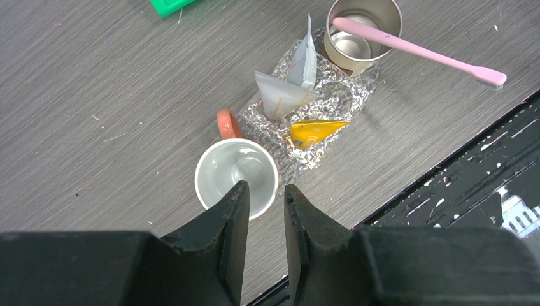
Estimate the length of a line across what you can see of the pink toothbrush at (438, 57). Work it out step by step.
Real span ≈ 17.7 cm
Edge pixels: (335, 19), (503, 82)
Apparent span = √((503 - 335)² + (82 - 19)²) = 179 px
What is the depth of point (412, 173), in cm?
36.0
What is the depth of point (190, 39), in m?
0.378
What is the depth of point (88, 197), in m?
0.383
